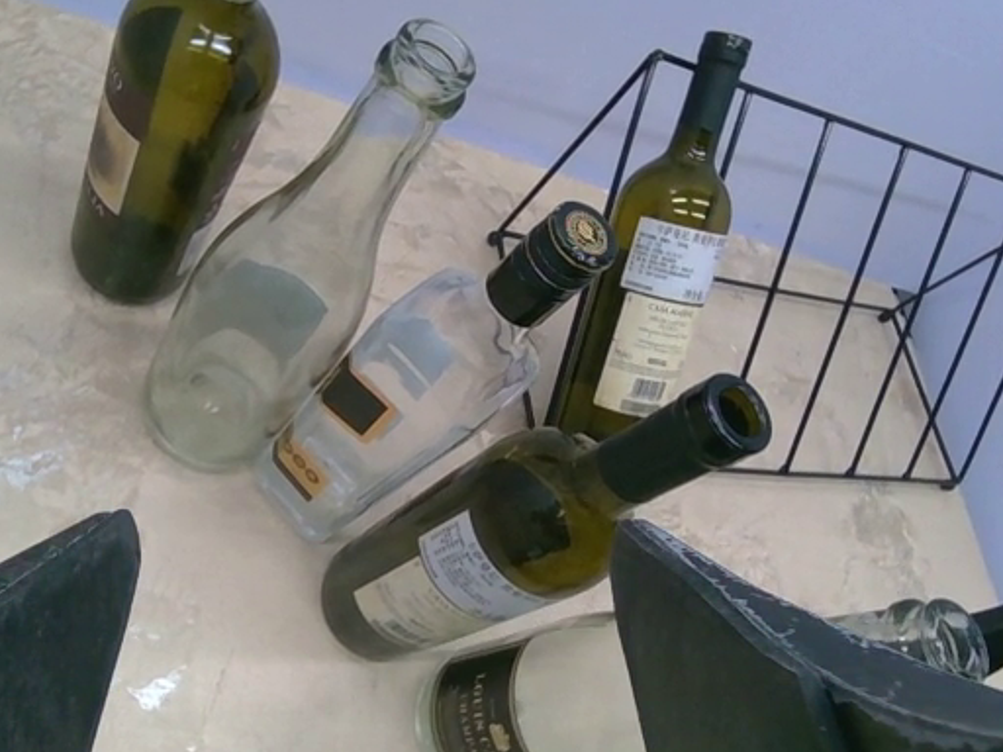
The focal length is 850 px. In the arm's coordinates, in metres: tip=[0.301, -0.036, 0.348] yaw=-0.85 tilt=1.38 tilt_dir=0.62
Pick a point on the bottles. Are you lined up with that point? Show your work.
Bottles: pixel (484, 721)
Spot straight below the gripper: (91, 747)
Gap right in the picture ≈ 0.172 m
Gap up in the picture ≈ 0.013 m
Picture right, in the arm's axes = (cos(yaw), sin(yaw)) = (cos(-0.85), sin(-0.85)) = (0.660, -0.751)
Picture up, in the arm's axes = (-sin(yaw), cos(yaw)) = (0.751, 0.660)
Move = gap right × picture right + gap up × picture up = 0.172 × (0.660, -0.751) + 0.013 × (0.751, 0.660) = (0.123, -0.121) m
New position = tip + move = (0.301, -0.036) + (0.123, -0.121) = (0.424, -0.157) m
Distance to move = √(0.123² + (-0.121)²) = 0.173 m
Lined up (within 0.02 m)? 0.173 ≥ 0.02, so no
